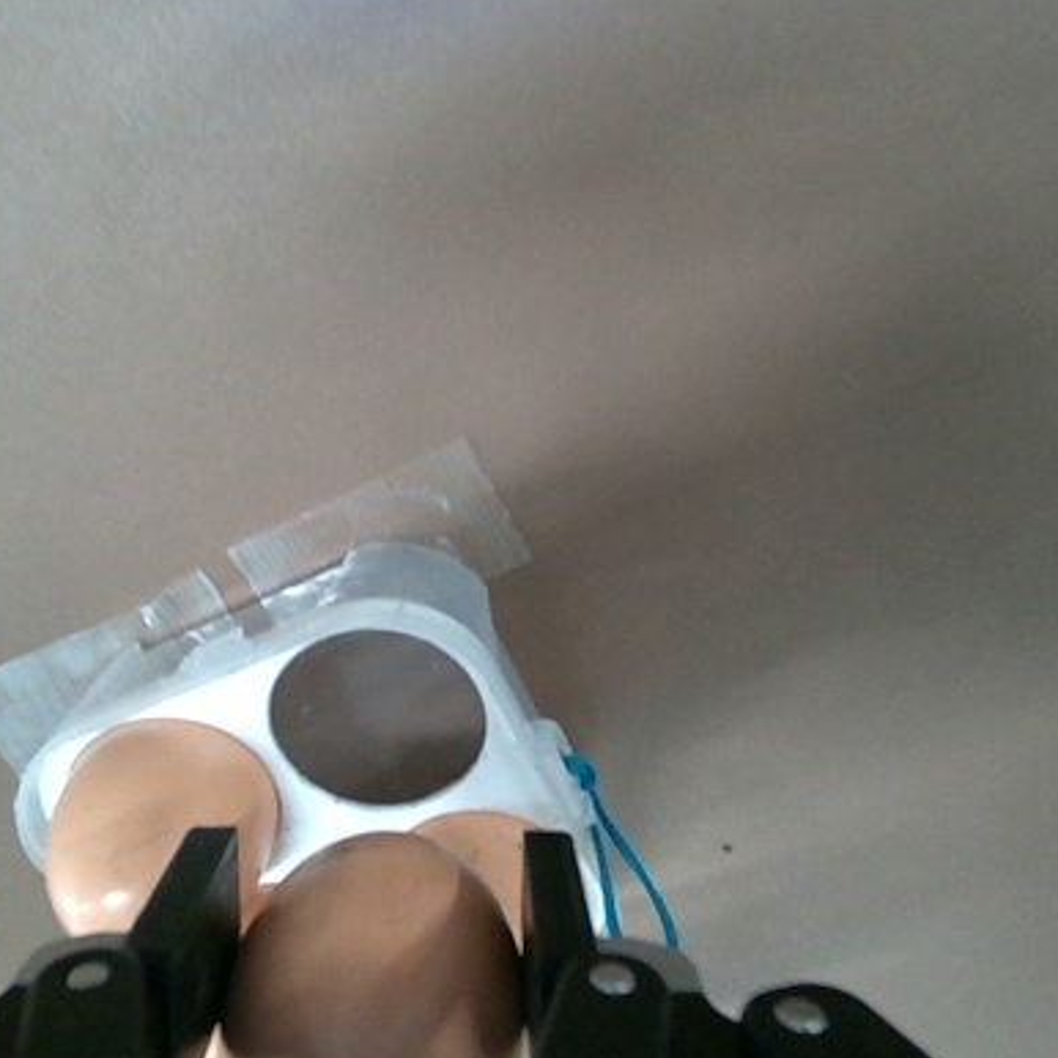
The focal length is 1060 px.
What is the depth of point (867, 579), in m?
0.221
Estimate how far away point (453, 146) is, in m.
0.193
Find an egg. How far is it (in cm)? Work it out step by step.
Location: (157, 779)
Edge pixels: (53, 826), (275, 826)
Size in the image = 275 - 53 = 222 px
True size ~ 3.9 cm
Depth = focal length * true size / size in the image = 1060 * 3.9 / 222 = 18.6 cm
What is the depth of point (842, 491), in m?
0.214
